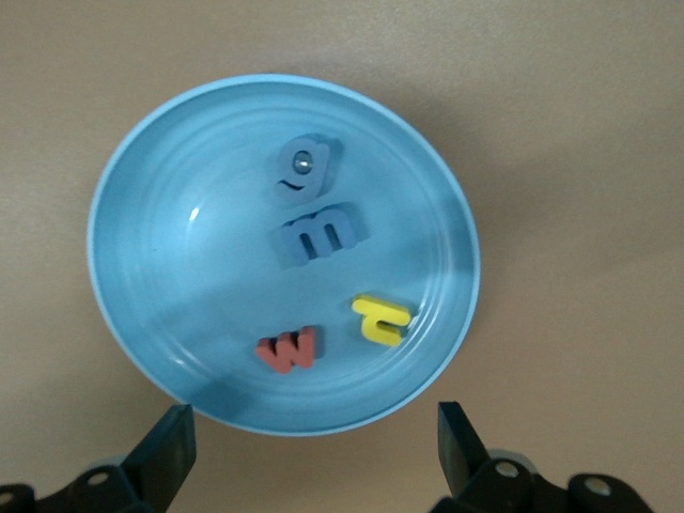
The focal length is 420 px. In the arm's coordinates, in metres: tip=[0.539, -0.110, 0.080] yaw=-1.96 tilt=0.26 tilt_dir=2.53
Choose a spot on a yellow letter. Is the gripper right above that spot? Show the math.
Yellow letter: pixel (381, 317)
Spot straight below the gripper: (331, 314)
Gap right in the picture ≈ 0.028 m
Gap up in the picture ≈ 0.002 m
Picture right, in the arm's axes = (cos(yaw), sin(yaw)) = (cos(-1.96), sin(-1.96)) = (-0.379, -0.925)
Picture up, in the arm's axes = (-sin(yaw), cos(yaw)) = (0.925, -0.379)
Move = gap right * picture right + gap up * picture up = 0.028 * (-0.379, -0.925) + 0.002 * (0.925, -0.379) = (-0.009, -0.027) m
New position = tip + move = (0.539, -0.110) + (-0.009, -0.027) = (0.530, -0.137) m
Length of the move = sqrt((-0.009)^2 + (-0.027)^2) = 0.028 m
Lined up (within 0.02 m)? 0.028 >= 0.02, so no
